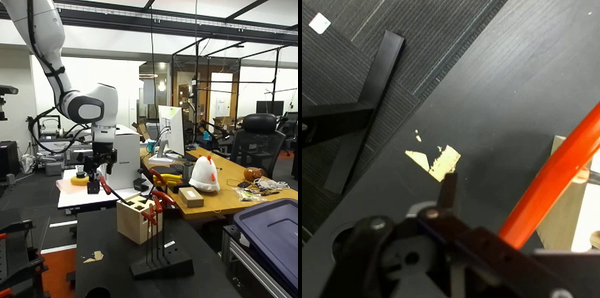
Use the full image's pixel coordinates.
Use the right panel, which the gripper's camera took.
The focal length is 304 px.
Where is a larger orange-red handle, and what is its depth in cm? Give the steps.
Pixel: (568, 165)
Edges: (568, 136), (592, 157)
Apparent span = √((592 - 568)² + (157 - 136)²) = 32 px
True span ≈ 1.9 cm
Distance from the camera = focal length × true span / apparent span = 304 × 1.9 / 32 = 18.1 cm
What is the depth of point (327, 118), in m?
0.737
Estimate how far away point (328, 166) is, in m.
1.144
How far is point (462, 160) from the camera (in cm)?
42.8
